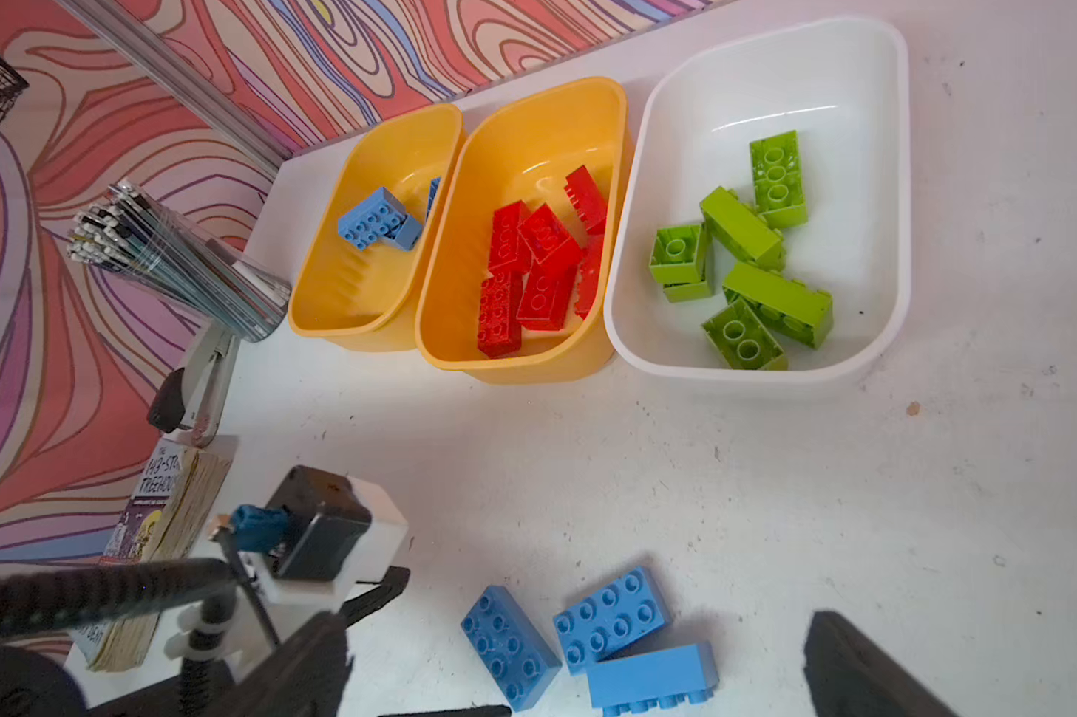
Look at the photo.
Need to know the nearer one: the yellow tray at 358,289 or the white container at 817,79.
white container
What would a ruler say the light-blue plastic brick at 639,682 is, lengthwise in millimeters?
67
distance from the light-blue plastic brick at 639,682 to the white container at 817,79 in millimeters?
388
